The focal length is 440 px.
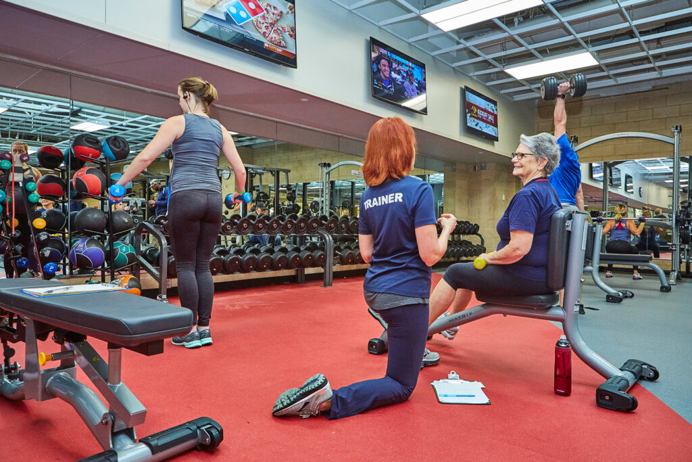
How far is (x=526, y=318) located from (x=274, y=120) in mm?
4321

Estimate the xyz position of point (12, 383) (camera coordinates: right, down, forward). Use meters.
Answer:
(-1.24, 0.57, 1.65)

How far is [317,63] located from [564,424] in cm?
441

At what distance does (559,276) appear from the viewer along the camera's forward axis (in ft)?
6.30

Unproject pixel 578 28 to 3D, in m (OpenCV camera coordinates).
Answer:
(3.36, -2.93, 6.43)

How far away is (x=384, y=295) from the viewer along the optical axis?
162 centimetres

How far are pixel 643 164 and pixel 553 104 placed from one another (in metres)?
2.37

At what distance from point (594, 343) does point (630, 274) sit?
6235mm

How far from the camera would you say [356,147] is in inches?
303

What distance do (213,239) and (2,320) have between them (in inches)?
40.4

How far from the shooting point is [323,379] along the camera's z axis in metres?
1.54

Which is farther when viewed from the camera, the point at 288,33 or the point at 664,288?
the point at 664,288

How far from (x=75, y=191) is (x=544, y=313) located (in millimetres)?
3773

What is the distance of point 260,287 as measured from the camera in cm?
540

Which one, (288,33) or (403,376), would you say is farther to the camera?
(288,33)

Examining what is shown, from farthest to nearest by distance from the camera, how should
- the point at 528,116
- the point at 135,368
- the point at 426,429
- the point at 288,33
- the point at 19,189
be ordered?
the point at 528,116 > the point at 288,33 > the point at 19,189 > the point at 135,368 > the point at 426,429

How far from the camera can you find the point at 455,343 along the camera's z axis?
271 cm

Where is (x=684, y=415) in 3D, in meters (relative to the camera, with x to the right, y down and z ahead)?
(1.29, 0.70, 1.69)

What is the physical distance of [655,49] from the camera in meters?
6.69

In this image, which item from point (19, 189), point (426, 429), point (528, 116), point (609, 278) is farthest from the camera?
point (528, 116)

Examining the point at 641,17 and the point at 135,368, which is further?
the point at 641,17

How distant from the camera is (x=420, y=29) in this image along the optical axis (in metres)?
6.63

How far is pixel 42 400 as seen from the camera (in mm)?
1389
